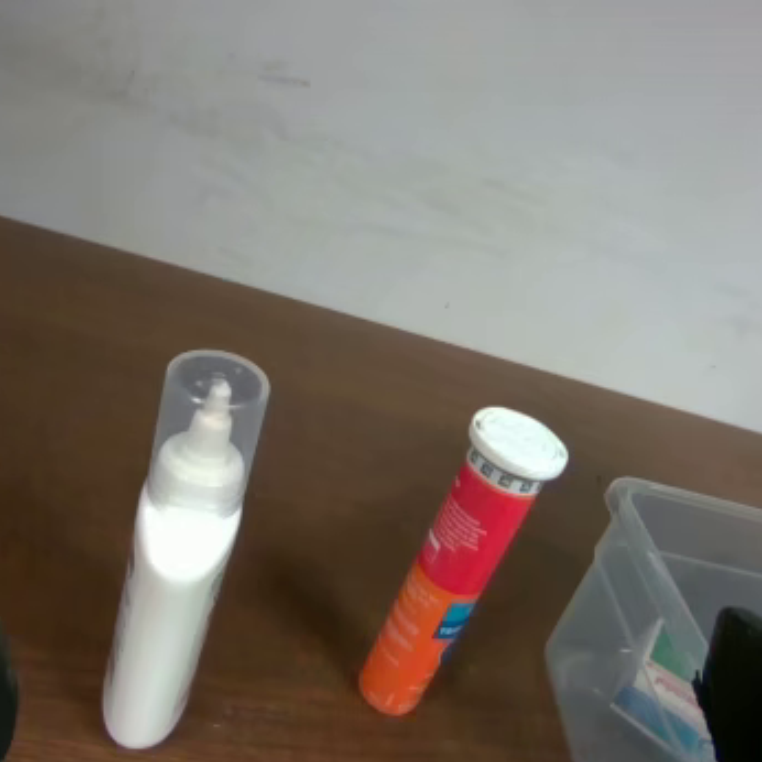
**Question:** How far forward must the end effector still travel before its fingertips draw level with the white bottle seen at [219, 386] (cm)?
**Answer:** 11.1 centimeters

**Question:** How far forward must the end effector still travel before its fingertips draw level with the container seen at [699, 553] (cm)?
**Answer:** 19.2 centimeters

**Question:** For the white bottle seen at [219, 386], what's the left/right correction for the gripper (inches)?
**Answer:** 1.6 inches left

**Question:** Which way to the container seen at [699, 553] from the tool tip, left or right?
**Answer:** right

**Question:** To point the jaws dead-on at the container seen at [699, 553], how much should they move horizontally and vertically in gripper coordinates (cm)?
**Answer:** 15.4 centimeters right / 13.6 centimeters down

